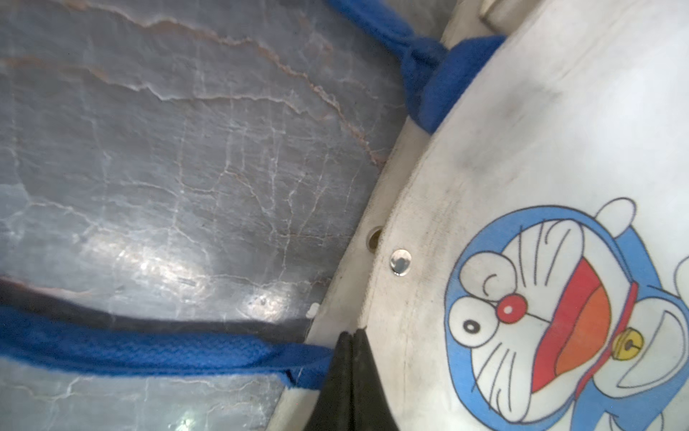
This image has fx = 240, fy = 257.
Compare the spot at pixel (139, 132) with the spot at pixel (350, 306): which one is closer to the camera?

The spot at pixel (139, 132)

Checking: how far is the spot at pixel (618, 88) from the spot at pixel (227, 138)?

15.0 cm

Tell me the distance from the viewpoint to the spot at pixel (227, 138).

9.6 cm

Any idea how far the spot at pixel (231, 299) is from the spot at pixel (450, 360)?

10.6 cm

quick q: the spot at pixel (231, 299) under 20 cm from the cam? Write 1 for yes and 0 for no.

1

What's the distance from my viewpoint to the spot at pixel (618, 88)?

9.0 cm

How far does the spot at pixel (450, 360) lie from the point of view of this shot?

11.5 cm

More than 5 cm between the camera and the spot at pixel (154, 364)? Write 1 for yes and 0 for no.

1

